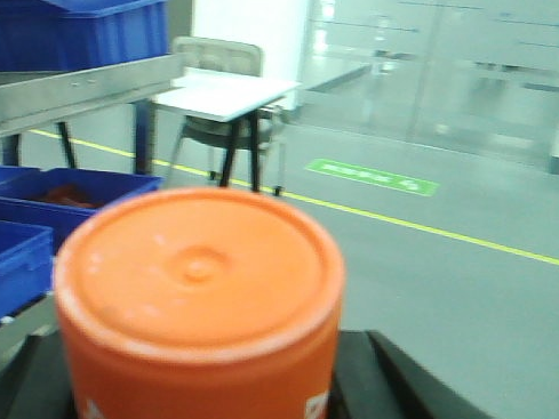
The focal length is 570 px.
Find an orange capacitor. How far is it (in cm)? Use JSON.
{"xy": [198, 338], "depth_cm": 7.5}
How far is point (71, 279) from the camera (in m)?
0.086
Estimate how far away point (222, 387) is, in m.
0.074
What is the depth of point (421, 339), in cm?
263.6
